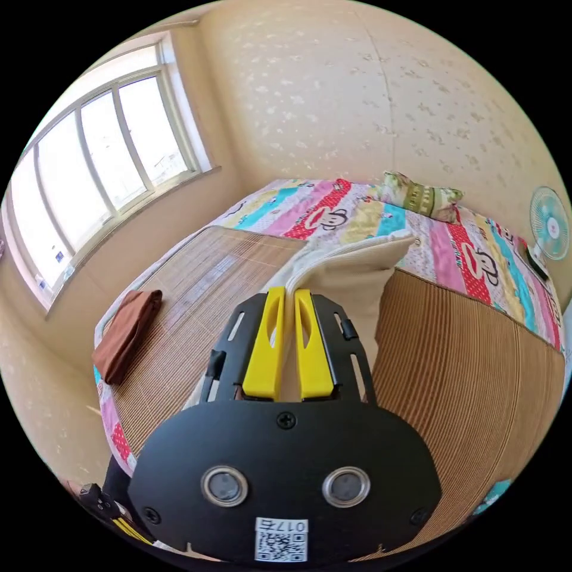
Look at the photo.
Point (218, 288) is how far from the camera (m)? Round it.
0.49 m
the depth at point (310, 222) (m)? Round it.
0.64 m
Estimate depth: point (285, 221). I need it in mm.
678 mm
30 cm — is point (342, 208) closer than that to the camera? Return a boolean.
false
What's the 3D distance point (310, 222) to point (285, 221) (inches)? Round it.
4 in
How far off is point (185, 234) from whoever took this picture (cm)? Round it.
111 cm
